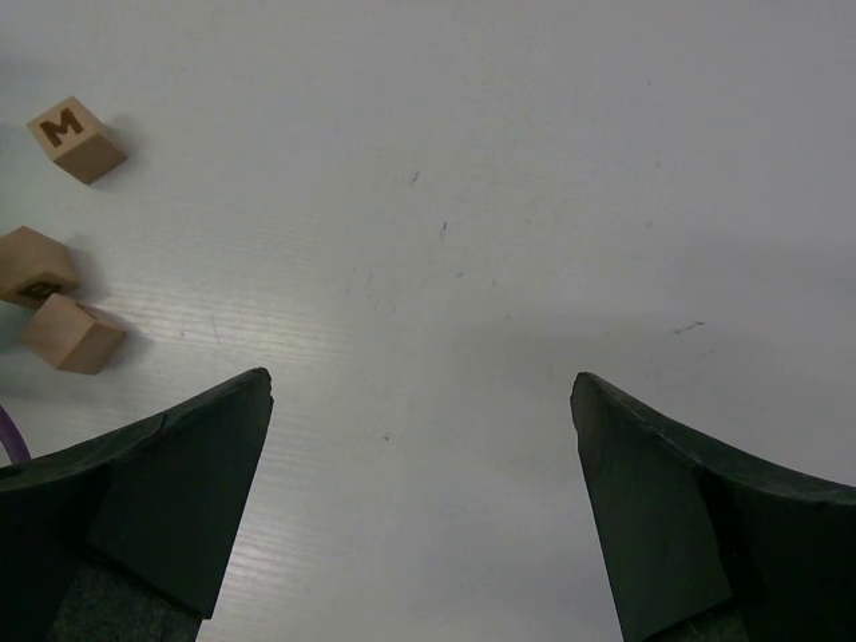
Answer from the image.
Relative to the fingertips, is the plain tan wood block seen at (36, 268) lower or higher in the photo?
higher
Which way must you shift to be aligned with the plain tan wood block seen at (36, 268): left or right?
left
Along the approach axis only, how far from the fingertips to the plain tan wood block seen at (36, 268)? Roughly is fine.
11 cm
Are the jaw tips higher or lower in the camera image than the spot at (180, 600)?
higher
